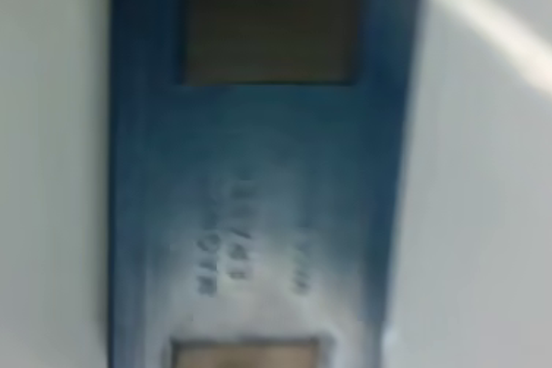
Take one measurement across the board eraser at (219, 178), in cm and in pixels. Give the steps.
Actual size ≈ 5.9 cm
Opposite edges: (110, 178), (398, 180)
Size in the image = √((398 − 110)² + (180 − 178)²) = 288 px
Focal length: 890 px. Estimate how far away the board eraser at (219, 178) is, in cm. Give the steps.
Depth = focal length × actual size ÷ size in the image = 890 × 5.9 ÷ 288 = 18.2 cm
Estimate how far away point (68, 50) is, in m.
0.177
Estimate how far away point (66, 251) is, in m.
0.188
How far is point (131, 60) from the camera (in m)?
0.174
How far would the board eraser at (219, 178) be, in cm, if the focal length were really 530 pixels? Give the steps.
Depth = focal length × actual size ÷ size in the image = 530 × 5.9 ÷ 288 = 10.9 cm
